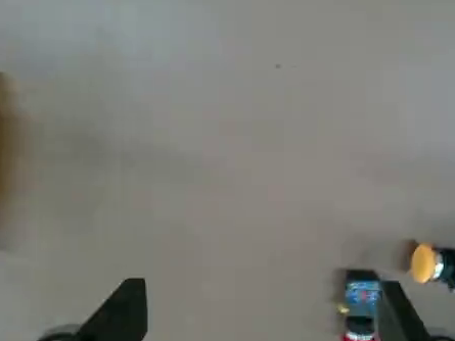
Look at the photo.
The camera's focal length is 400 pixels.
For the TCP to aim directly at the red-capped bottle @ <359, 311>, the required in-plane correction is 8.0 centimetres to the right and 13.9 centimetres down.
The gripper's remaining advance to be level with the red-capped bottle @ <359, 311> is 23.7 centimetres.
